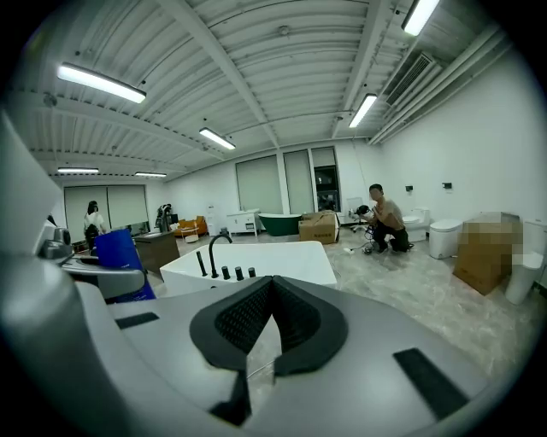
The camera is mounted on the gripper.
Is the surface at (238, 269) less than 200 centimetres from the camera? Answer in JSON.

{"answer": true}

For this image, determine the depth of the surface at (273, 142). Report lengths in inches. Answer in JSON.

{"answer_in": 131.1}

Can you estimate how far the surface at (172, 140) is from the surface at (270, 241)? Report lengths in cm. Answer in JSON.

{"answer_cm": 330.1}

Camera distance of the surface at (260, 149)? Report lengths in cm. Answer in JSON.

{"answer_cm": 381.0}

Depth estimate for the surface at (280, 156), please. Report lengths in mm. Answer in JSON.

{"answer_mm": 3928}

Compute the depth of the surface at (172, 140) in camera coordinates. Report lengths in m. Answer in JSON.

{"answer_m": 2.115}

